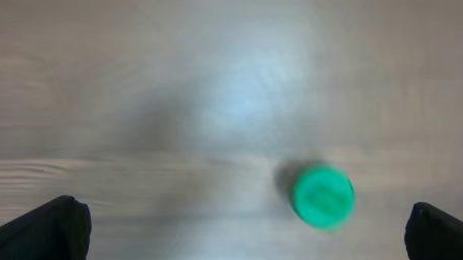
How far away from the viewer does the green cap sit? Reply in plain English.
Looking through the camera, the green cap is about 0.36 m away.
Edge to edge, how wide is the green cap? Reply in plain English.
The physical width of the green cap comes out to 0.07 m.
